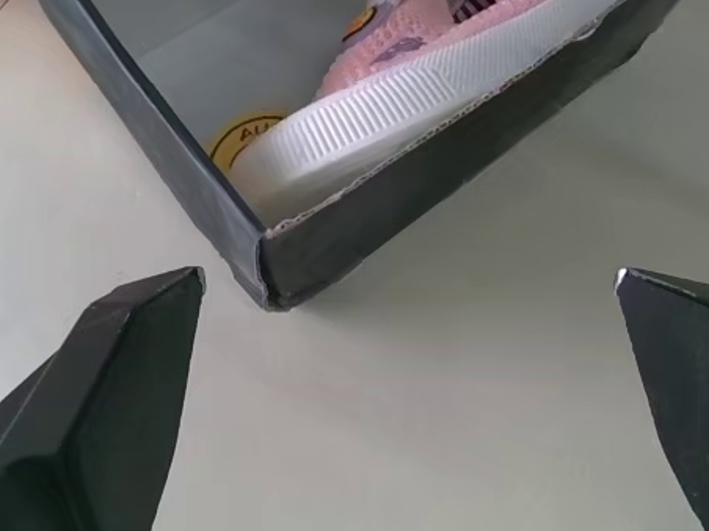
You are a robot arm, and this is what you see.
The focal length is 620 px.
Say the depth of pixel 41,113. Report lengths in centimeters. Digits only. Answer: 22.9
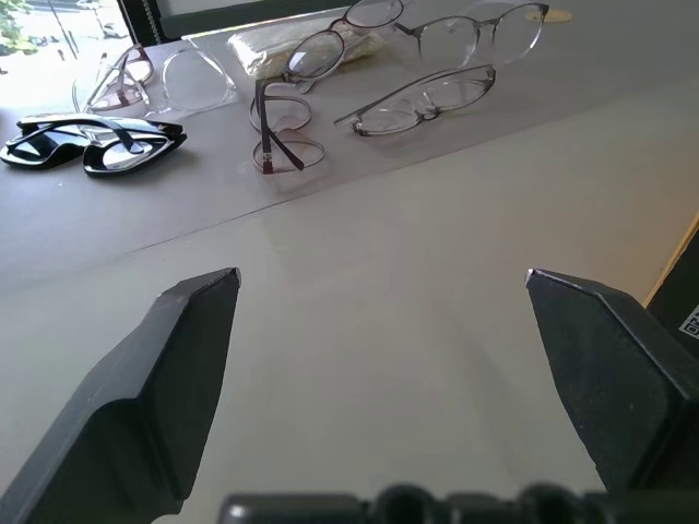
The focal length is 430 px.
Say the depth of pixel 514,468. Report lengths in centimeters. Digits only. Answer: 12.7
